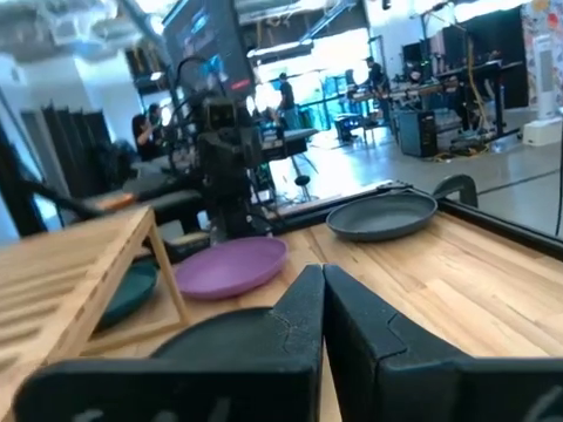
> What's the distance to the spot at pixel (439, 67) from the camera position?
About 5.07 m.
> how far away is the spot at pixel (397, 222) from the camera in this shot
About 0.70 m from the camera.
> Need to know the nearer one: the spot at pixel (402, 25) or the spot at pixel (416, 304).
That's the spot at pixel (416, 304).
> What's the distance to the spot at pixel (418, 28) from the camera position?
Close to 5.36 m.
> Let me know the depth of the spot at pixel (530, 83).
Its depth is about 4.60 m.
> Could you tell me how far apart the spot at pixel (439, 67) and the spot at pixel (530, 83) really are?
1.13 m
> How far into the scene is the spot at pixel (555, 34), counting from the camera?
Roughly 4.15 m.
